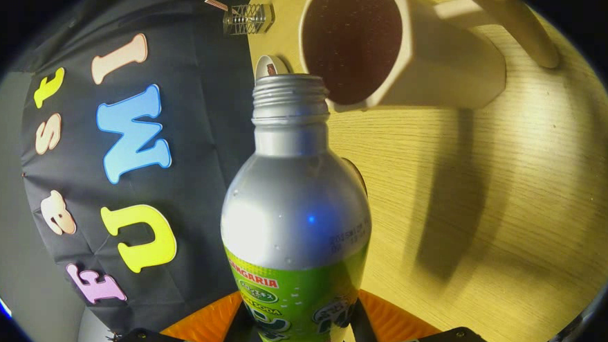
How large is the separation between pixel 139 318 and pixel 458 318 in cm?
120.5

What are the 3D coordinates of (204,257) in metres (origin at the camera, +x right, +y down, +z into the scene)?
(-0.376, 0.356, 0.729)

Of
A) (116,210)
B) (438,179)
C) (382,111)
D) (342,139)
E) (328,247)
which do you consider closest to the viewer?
(328,247)

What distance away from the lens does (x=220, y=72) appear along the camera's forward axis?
706 millimetres

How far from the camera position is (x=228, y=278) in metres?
0.759

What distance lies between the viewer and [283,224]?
0.235 feet

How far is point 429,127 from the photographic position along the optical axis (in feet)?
0.567

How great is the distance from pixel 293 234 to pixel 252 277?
0.030 meters

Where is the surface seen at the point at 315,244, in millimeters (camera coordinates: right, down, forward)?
(4, 28, 72)

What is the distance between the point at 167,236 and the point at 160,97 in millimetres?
575

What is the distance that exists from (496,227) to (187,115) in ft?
2.726

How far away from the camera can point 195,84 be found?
0.684 meters

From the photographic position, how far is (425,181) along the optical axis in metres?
0.193

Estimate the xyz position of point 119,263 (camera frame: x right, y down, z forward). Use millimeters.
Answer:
(-751, 385, 608)

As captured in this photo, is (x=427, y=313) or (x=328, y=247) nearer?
(x=328, y=247)

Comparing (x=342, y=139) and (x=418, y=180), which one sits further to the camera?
(x=342, y=139)

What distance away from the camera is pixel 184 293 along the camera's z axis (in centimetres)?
69.8

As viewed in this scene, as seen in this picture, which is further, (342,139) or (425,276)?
(342,139)

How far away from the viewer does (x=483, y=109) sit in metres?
0.118

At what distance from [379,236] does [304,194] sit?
0.246 m

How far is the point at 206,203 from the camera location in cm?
72.6

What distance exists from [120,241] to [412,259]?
3.088 feet

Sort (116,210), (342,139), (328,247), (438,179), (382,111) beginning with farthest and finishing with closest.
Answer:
(116,210), (342,139), (382,111), (438,179), (328,247)
